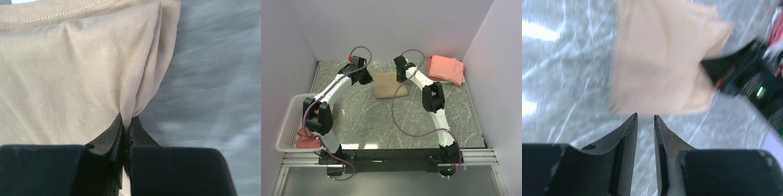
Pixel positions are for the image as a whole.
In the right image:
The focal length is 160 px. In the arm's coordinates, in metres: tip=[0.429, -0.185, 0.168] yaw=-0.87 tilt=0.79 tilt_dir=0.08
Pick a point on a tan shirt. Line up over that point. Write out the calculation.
Tan shirt: at (660, 61)
Going straight down, the gripper lands at: (604, 88)
Offset right in the picture ≈ 0.111 m
Offset up in the picture ≈ 0.044 m
Picture right, in the arm's axes = (cos(yaw), sin(yaw)) = (cos(-0.87), sin(-0.87)) = (0.645, -0.764)
Picture up, in the arm's axes = (-sin(yaw), cos(yaw)) = (0.764, 0.645)
Move = offset right × picture right + offset up × picture up = 0.111 × (0.645, -0.764) + 0.044 × (0.764, 0.645) = (0.105, -0.056) m
Goal = tip + move = (0.429, -0.185) + (0.105, -0.056) = (0.534, -0.241) m
Length of the move = √(0.105² + (-0.056)²) = 0.119 m
Lined up before the move (within 0.02 m)? 0.119 ≥ 0.02, so no
